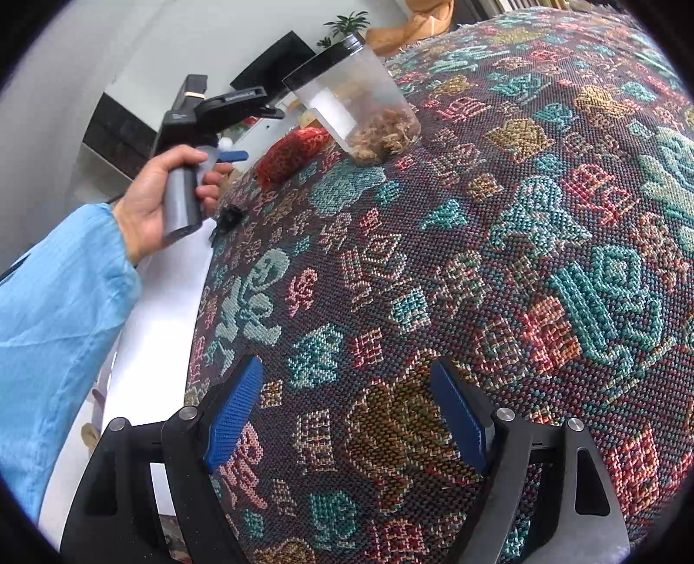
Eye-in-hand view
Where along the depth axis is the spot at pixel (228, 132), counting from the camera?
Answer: 255.5 cm.
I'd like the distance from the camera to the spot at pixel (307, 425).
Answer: 14.6 cm.
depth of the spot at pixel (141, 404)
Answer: 22.3 cm.
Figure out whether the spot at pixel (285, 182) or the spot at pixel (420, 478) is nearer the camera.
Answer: The spot at pixel (420, 478).
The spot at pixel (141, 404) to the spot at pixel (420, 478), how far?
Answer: 31.0 cm.
